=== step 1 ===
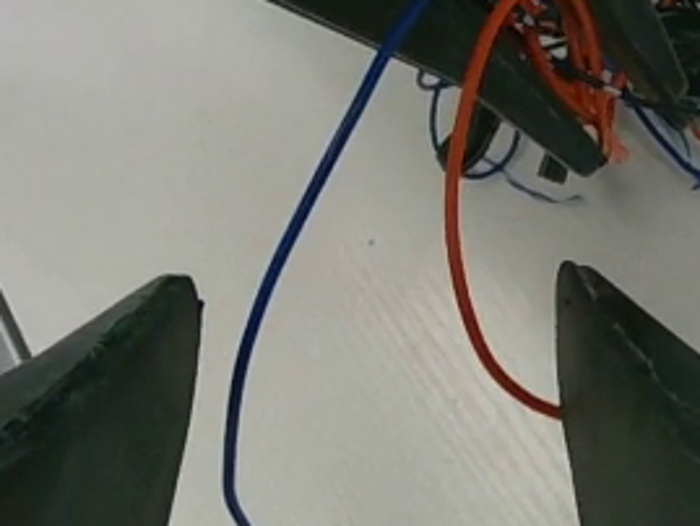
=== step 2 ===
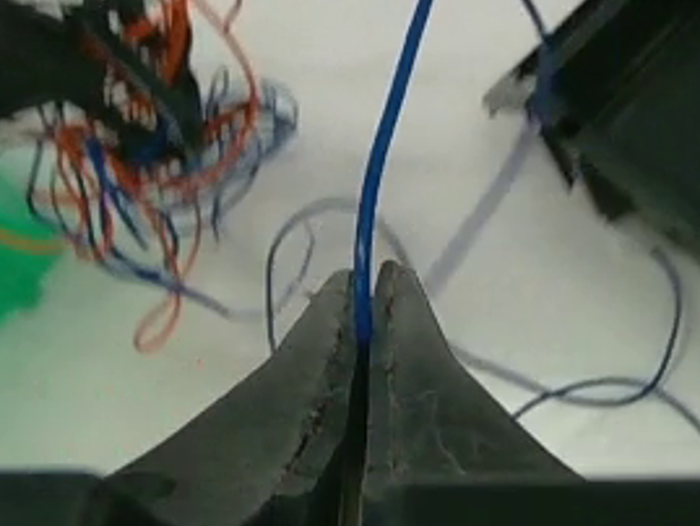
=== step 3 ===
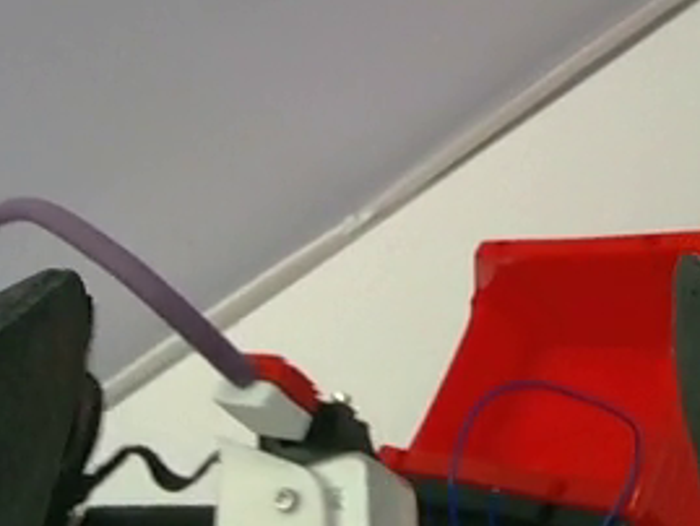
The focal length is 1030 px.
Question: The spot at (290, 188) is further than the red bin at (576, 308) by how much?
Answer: Roughly 28 centimeters.

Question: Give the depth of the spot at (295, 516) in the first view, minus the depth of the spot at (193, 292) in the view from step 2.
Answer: -11 centimeters.

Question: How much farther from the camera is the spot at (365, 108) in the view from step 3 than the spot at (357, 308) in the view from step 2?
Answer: 61 centimeters.

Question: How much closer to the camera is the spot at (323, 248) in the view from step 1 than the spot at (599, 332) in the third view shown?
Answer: 16 centimeters.

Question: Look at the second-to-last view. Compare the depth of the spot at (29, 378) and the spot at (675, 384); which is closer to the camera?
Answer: The spot at (675, 384).

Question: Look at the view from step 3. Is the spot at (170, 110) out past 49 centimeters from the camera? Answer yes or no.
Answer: Yes.

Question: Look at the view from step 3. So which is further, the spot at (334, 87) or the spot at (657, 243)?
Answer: The spot at (334, 87).

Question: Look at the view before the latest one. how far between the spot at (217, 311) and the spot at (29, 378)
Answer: Roughly 9 centimeters.

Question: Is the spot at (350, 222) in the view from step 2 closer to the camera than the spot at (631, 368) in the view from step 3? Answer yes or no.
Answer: Yes.

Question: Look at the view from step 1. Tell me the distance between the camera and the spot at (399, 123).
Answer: Roughly 33 centimeters.

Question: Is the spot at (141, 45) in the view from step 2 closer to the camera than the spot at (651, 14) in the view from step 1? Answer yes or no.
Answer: No.

